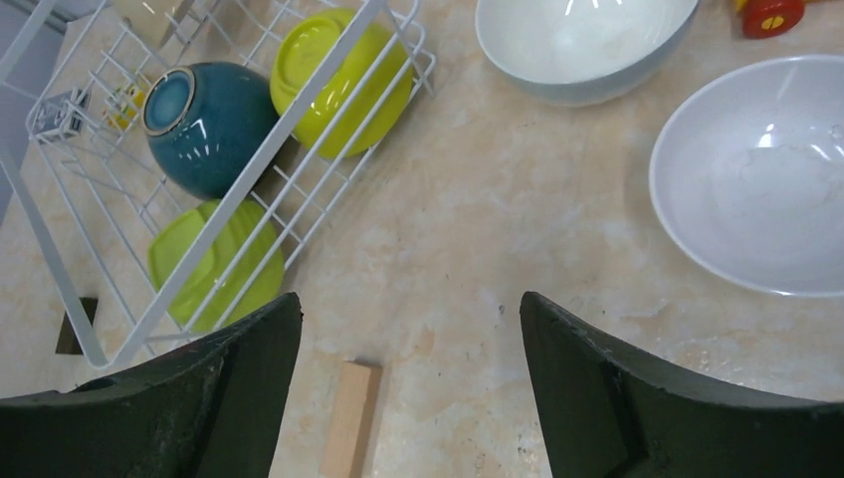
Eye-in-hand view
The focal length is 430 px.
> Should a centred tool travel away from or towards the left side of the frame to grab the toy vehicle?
away from
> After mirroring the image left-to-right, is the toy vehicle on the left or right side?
left
